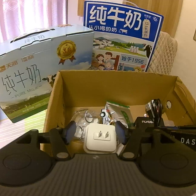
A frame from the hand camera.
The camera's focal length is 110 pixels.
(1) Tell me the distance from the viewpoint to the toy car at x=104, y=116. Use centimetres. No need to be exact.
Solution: 25 cm
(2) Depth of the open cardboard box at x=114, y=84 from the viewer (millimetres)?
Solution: 268 mm
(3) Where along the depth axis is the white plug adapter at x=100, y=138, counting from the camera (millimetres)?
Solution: 194 mm
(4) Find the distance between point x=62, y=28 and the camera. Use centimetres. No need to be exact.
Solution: 23 cm
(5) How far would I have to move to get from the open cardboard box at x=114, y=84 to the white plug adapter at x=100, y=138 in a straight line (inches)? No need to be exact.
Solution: 5 in
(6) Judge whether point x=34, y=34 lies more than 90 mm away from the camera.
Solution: yes
